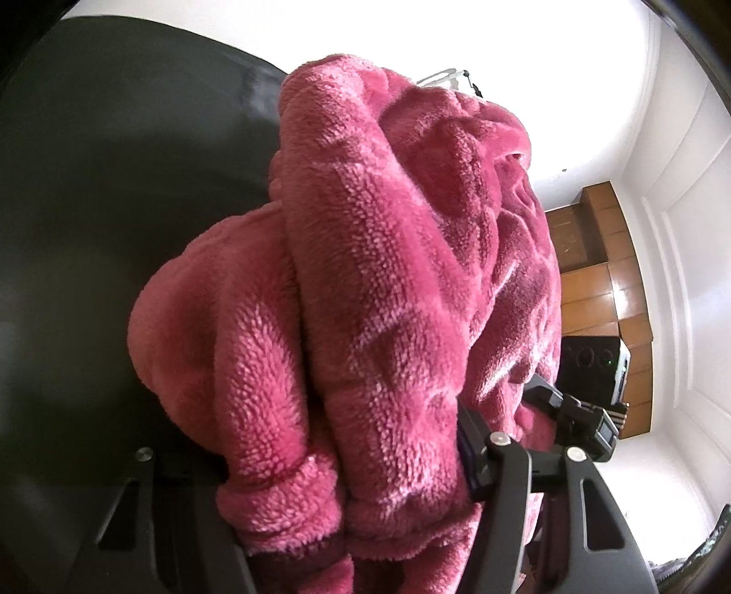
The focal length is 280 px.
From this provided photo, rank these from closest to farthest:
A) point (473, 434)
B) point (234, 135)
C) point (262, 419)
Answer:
point (262, 419) < point (473, 434) < point (234, 135)

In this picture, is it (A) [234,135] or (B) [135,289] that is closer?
(B) [135,289]

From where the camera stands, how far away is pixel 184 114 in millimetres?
152

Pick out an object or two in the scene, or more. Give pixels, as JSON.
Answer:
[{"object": "dark bedspread", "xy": [114, 205]}]

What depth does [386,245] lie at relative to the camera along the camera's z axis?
6.9cm

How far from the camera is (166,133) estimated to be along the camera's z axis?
0.14 meters

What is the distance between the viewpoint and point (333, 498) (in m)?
0.07

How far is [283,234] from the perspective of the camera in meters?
0.07

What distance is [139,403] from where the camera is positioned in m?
0.11

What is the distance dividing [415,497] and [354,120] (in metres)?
0.12

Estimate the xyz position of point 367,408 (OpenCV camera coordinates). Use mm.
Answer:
(2, 24, 67)

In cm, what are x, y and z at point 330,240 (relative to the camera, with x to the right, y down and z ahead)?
(-0.8, -1.8, 6.8)

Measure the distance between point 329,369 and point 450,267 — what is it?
0.05 m

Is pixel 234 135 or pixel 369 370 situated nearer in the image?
pixel 369 370

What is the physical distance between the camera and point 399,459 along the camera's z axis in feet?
0.21

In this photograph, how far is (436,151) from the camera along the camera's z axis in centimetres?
10.9

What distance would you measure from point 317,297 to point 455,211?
0.238ft

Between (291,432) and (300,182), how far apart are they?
2.59 inches
